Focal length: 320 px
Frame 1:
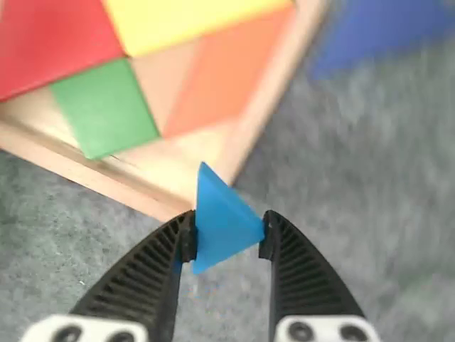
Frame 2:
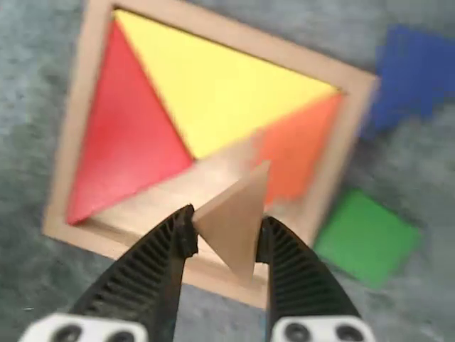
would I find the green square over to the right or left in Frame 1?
left
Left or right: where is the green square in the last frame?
right
